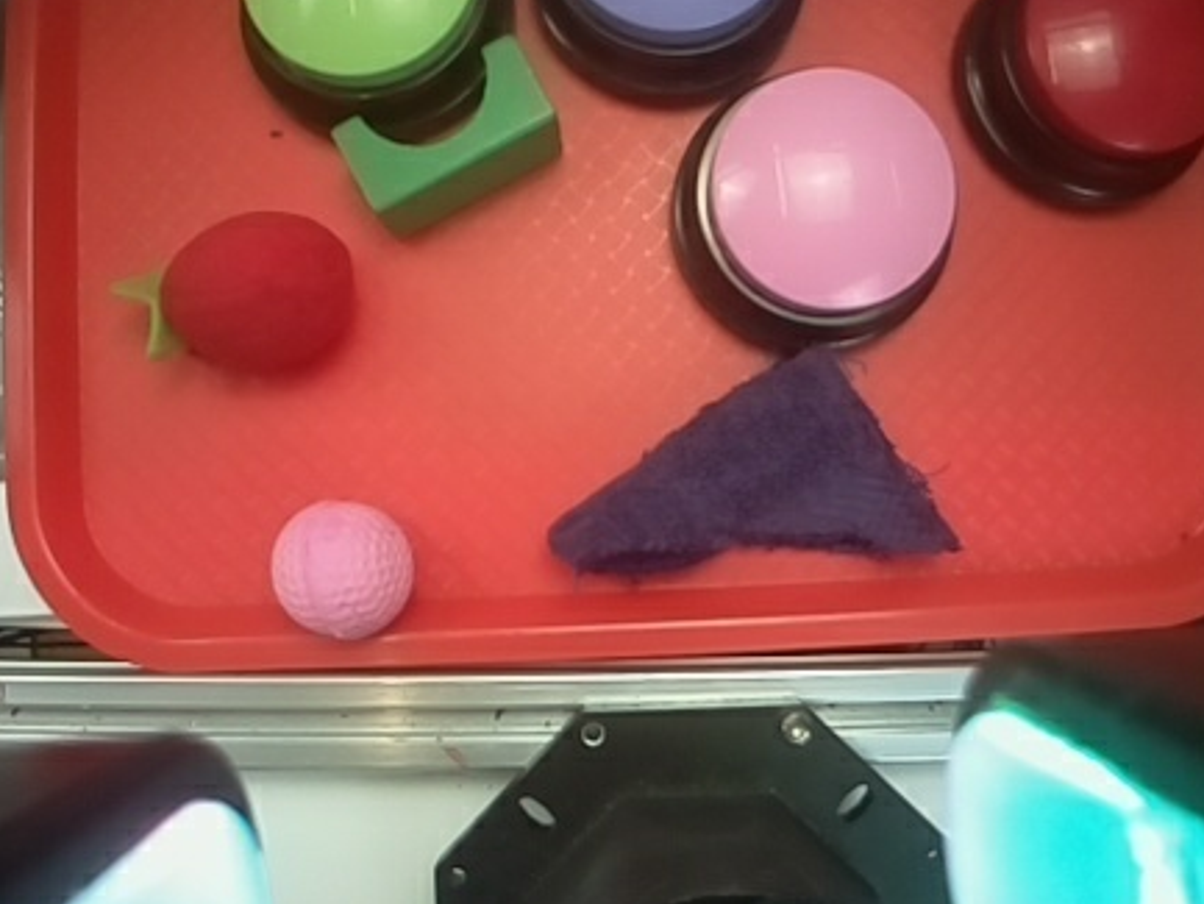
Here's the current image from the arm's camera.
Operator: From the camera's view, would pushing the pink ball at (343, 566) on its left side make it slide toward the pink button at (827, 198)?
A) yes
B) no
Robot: A)
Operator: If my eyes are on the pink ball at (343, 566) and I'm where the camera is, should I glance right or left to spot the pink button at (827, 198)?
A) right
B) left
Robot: A)
